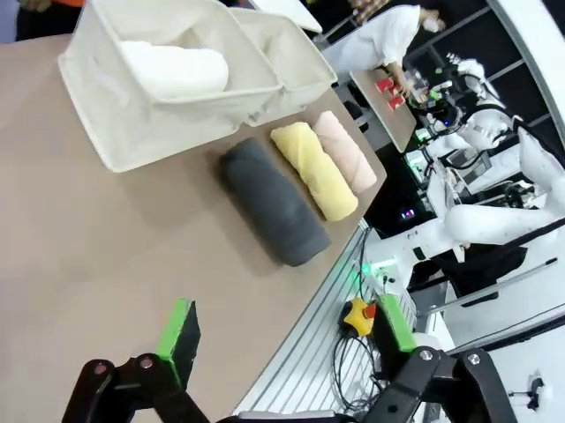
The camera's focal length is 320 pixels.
<question>Please work out how wide the yellow towel at <297, 141> is.
1) 2 inches 2) 3 inches</question>
<answer>2)</answer>
<question>Work out how long the dark grey towel at <285, 222> is.
1) 4 inches 2) 8 inches</question>
<answer>2)</answer>
<question>Need to know the nearer one: the dark grey towel at <285, 222> or the yellow towel at <297, 141>.
1) the dark grey towel 2) the yellow towel</question>
<answer>1)</answer>
